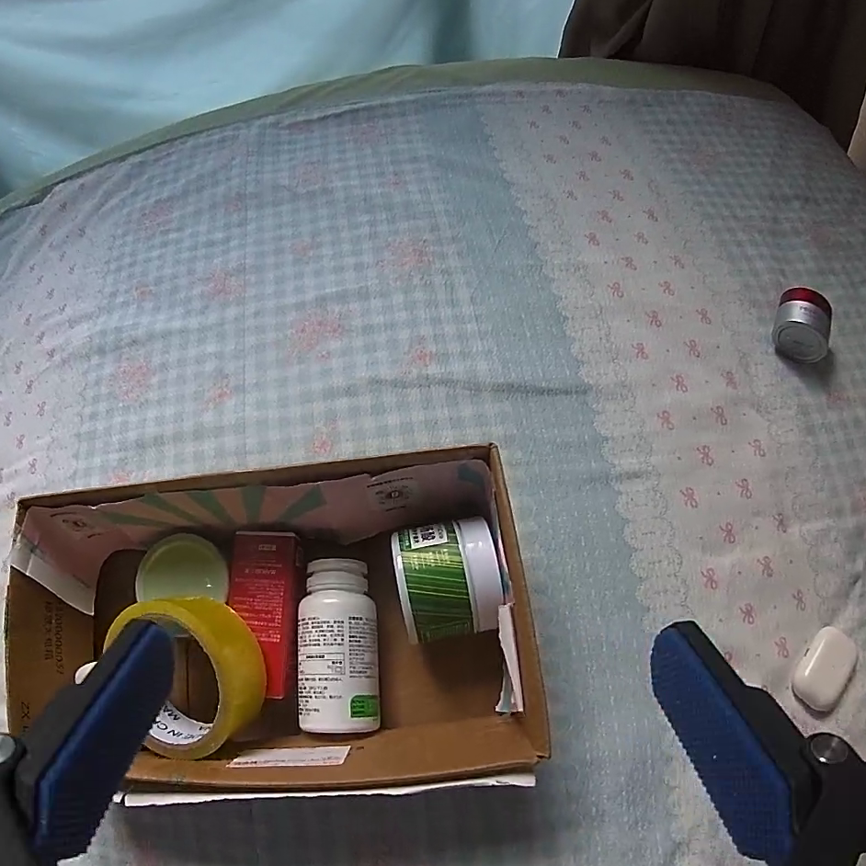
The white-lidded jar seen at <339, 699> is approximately 1.9 inches in width.
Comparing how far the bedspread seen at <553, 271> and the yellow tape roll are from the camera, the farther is the bedspread.
